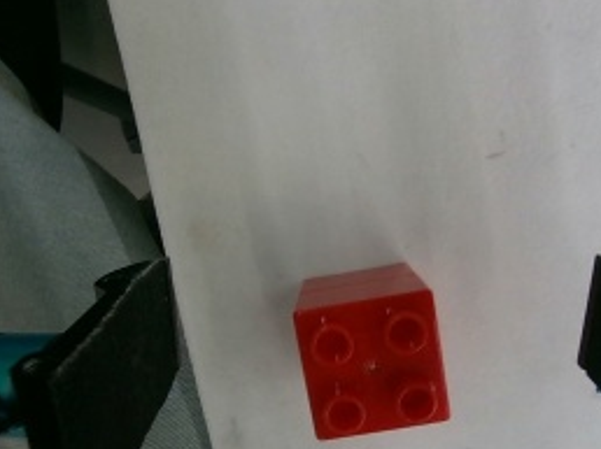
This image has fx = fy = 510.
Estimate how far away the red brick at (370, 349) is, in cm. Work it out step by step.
Actual span: about 3.0 cm
Edges: (302, 361), (438, 339)
Apparent span = sqrt((438 - 302)^2 + (361 - 339)^2) = 138 px
Distance = focal length * actual span / apparent span = 510 * 3.0 / 138 = 11.1 cm
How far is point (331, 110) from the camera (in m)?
0.143
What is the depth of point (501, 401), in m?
0.156
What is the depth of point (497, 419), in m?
0.157
